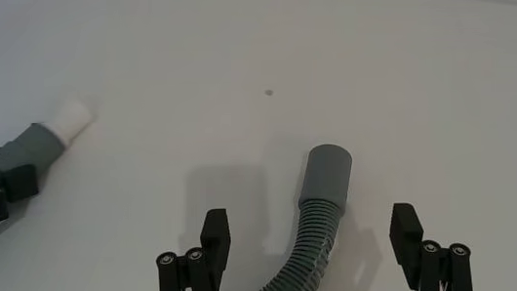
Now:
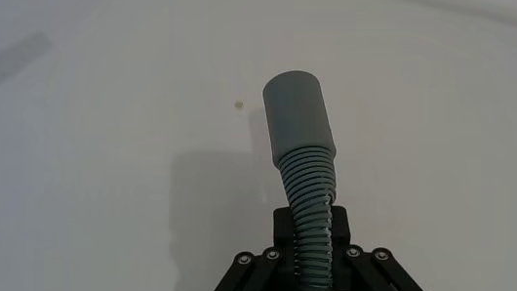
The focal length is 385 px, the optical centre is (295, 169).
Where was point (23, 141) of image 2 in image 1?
[110, 143]
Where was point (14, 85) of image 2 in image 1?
[99, 101]
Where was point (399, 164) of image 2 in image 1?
[406, 155]
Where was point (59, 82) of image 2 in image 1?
[133, 98]
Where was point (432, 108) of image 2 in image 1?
[432, 111]
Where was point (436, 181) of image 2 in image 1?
[437, 168]
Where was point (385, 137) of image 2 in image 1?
[394, 134]
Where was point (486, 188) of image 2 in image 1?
[478, 173]
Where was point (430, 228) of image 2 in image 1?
[433, 204]
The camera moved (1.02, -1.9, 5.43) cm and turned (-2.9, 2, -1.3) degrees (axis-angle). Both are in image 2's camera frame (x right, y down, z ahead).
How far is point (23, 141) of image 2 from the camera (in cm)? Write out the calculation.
Same point in image 1: (110, 143)
Lens distortion: small
With the camera's turn undone = (110, 143) rotated by (2.9, -2, 1.3) degrees = (93, 118)
Parallax in x = 93 - 23 = 70 px
Pixels from centre = 93 - 295 = -202 px
Depth = (focal length * move right - pixels from centre * move ahead) / parallax = (385 * 1.02 - (-202) * 5.43) / 70 = (392.7 - (-1096.86)) / 70 = 1489.56 / 70 = 21.3 cm
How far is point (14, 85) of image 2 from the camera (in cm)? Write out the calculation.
Same point in image 1: (99, 101)
Lens distortion: small
With the camera's turn undone = (99, 101) rotated by (2.9, -2, 1.3) degrees = (81, 74)
Parallax in x = 81 - 14 = 67 px
Pixels from centre = 81 - 295 = -214 px
Depth = (focal length * move right - pixels from centre * move ahead) / parallax = (385 * 1.02 - (-214) * 5.43) / 67 = (392.7 - (-1162.02)) / 67 = 1554.72 / 67 = 23.2 cm
